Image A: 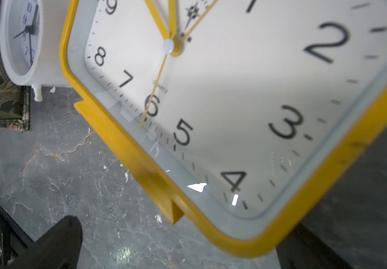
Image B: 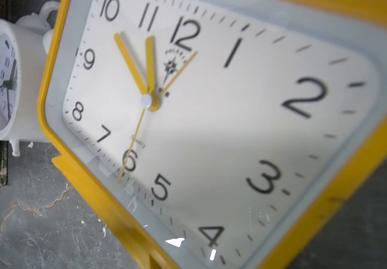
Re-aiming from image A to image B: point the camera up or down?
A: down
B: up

B

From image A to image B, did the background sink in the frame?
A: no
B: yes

B

